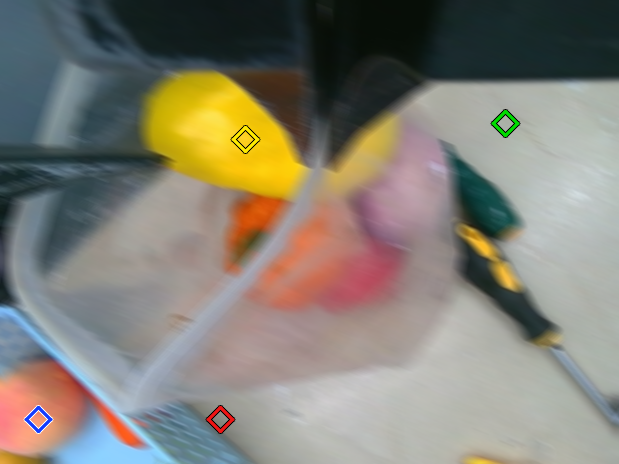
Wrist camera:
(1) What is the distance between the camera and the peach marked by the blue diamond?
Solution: Approximately 33.8 cm.
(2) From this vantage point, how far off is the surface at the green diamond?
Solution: Approximately 33.0 cm.
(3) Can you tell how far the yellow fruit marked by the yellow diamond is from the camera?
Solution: Approximately 18.4 cm.
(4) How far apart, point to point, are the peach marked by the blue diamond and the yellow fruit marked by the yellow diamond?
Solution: Approximately 32.0 cm.
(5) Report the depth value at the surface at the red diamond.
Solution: Approximately 35.8 cm.
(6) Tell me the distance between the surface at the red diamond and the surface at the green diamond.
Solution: Approximately 34.0 cm.
